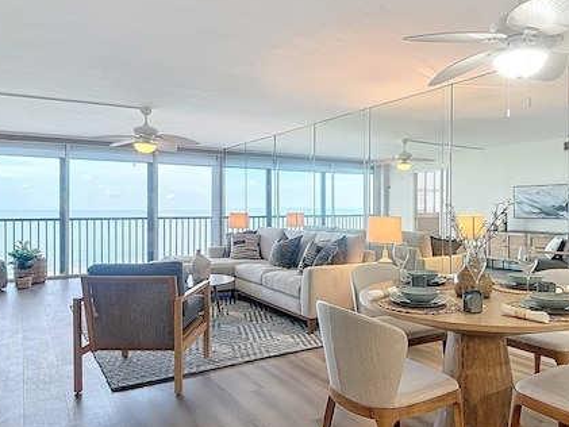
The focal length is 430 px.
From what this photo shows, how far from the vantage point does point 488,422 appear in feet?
6.57

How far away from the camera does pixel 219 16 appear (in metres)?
2.66

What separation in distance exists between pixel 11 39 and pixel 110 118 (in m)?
2.87

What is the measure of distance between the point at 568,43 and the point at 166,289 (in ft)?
8.75

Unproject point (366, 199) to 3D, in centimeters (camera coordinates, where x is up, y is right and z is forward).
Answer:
(21, 123, 629)

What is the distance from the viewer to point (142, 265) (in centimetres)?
296

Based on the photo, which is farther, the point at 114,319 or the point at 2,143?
the point at 2,143

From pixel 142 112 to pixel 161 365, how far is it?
3.16 m

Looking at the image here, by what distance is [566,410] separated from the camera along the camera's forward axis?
162cm

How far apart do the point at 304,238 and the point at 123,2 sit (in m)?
3.61

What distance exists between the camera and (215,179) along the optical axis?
29.7ft

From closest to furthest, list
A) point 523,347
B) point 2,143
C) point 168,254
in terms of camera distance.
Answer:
point 523,347 < point 2,143 < point 168,254

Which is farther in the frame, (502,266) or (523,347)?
(502,266)

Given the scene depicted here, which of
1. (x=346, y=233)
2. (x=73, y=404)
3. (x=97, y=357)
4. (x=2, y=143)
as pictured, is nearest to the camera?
(x=73, y=404)

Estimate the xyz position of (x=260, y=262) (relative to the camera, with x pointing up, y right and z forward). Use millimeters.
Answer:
(-665, -304, 5925)

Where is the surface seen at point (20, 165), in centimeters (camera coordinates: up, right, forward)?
(80, -430, 760)

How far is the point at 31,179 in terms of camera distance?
25.2ft

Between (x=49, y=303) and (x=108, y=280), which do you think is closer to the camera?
(x=108, y=280)

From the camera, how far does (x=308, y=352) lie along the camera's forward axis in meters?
3.70

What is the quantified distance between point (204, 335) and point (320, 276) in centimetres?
128

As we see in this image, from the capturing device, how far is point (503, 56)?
201 centimetres

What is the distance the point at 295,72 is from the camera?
146 inches

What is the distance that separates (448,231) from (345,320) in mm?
3430
